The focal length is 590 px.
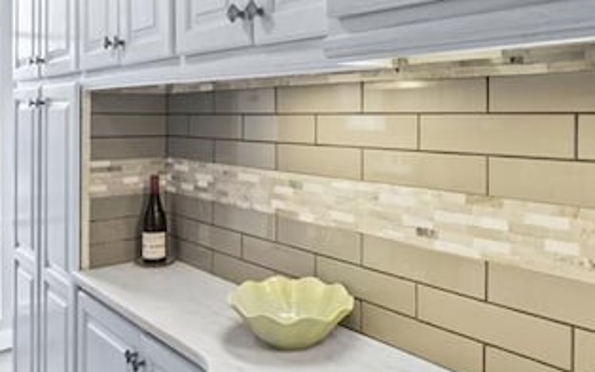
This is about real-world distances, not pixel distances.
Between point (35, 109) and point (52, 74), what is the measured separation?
185mm

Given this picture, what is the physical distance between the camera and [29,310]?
8.09 ft

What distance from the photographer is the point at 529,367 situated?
45.9 inches

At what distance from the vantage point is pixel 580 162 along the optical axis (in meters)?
1.07

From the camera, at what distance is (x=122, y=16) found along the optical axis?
1764 millimetres

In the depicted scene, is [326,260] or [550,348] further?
[326,260]

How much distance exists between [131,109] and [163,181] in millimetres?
314

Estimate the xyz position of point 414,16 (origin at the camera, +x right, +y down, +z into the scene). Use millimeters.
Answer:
(166, -244, 835)

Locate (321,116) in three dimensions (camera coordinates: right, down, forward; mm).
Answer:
(63, -195, 1627)

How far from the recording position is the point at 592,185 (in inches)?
41.6

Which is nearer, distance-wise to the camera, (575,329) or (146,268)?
(575,329)

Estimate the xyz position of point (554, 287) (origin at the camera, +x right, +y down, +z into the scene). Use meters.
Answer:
(0.47, 0.18, 1.12)

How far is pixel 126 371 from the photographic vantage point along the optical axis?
1742mm

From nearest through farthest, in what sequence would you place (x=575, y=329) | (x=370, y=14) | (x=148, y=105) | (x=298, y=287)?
(x=370, y=14)
(x=575, y=329)
(x=298, y=287)
(x=148, y=105)

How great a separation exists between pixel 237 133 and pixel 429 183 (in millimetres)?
798

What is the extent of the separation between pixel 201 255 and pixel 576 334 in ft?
4.42

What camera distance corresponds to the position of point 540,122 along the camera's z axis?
1.12 m

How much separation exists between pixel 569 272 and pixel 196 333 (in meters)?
0.88

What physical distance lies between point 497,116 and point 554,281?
1.09 feet

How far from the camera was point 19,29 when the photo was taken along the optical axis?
8.32 feet

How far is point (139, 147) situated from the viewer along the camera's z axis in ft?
7.35

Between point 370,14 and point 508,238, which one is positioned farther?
point 508,238

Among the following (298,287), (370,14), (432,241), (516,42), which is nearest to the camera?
(516,42)
